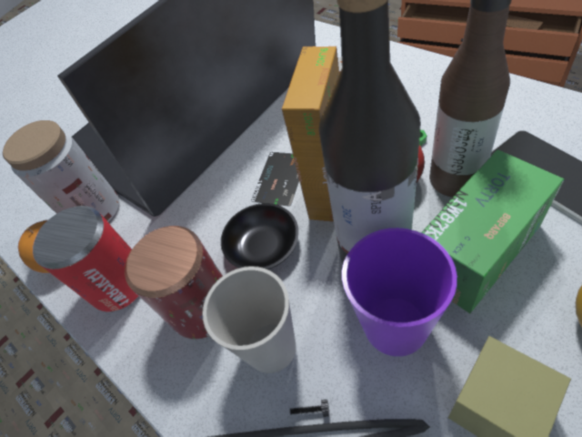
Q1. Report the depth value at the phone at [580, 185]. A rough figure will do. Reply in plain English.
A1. 0.47 m from the camera.

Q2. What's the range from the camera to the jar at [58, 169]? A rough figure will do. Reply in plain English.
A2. I'd say 0.48 m.

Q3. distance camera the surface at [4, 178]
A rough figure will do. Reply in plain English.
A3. It's roughly 0.67 m from the lens.

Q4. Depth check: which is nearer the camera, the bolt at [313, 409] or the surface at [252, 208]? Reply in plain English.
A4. The bolt at [313, 409] is nearer.

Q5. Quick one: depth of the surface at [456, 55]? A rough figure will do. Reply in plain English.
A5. The surface at [456, 55] sits about 0.39 m away.

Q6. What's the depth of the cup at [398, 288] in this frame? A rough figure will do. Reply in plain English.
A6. 0.43 m or so.

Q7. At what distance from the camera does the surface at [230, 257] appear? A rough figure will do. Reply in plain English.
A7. 0.49 m.

